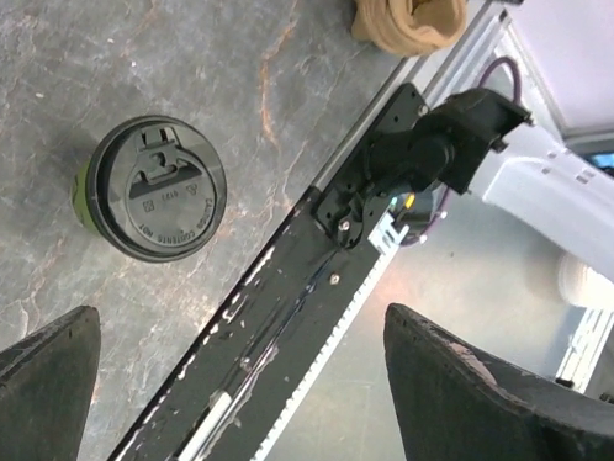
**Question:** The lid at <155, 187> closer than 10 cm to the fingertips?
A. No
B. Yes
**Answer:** A.

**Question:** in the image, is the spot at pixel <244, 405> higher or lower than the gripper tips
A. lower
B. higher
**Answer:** A.

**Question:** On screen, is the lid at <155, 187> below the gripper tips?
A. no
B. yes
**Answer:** A.

